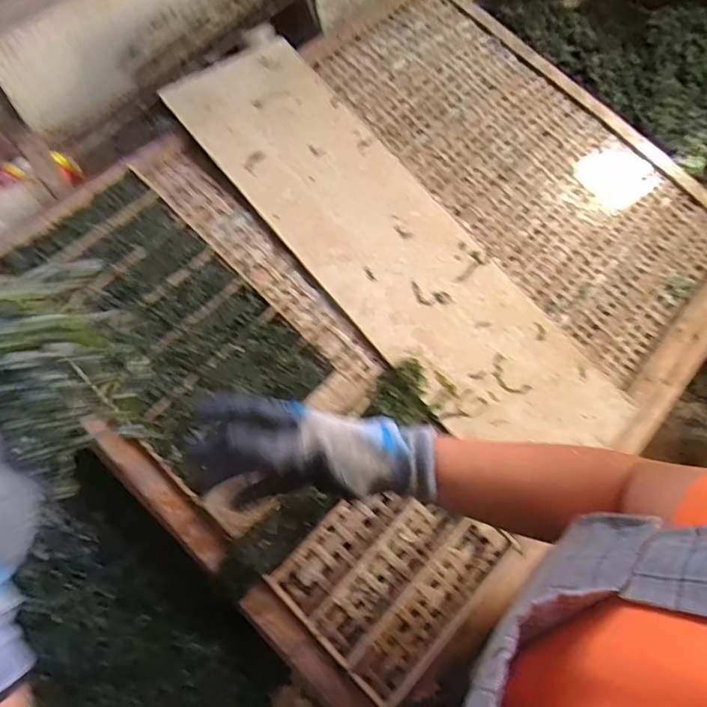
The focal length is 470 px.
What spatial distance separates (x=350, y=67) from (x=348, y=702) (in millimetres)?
897

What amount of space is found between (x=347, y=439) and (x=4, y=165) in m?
0.682

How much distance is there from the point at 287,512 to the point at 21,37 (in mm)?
736

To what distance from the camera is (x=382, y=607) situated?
54.6 cm

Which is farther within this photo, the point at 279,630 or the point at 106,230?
the point at 106,230

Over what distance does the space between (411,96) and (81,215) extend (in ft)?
1.812

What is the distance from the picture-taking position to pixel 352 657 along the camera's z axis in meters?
0.523

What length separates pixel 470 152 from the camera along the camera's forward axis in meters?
0.787

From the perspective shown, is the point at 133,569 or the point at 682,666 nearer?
the point at 682,666

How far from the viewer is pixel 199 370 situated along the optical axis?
23.16 inches

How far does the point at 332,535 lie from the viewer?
564mm

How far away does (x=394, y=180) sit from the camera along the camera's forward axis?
737 mm

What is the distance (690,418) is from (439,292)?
1241 mm

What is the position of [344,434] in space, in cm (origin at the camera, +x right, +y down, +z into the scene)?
(-0.7, 6.3, 36.9)

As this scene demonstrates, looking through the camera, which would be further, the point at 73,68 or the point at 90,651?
the point at 73,68

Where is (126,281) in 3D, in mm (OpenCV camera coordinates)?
(-292, -92, 610)

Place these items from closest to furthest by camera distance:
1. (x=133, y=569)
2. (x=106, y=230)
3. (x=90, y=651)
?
(x=90, y=651) → (x=133, y=569) → (x=106, y=230)

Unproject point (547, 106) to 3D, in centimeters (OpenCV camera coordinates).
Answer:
(34.2, -43.5, 83.7)

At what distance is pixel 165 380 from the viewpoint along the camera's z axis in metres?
0.583

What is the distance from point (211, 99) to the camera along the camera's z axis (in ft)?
2.346

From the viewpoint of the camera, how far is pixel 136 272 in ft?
2.040

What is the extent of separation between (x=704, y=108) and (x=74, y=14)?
112.9 centimetres

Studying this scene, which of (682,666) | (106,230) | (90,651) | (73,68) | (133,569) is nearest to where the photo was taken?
(682,666)
